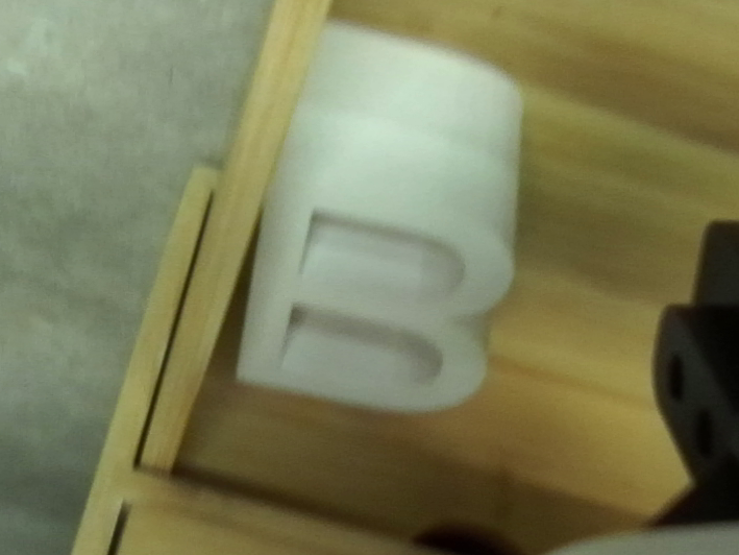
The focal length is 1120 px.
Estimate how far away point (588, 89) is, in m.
0.21
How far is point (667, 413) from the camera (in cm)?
14.9
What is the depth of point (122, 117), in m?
0.26
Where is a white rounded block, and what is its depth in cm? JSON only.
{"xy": [388, 222], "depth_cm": 18.9}
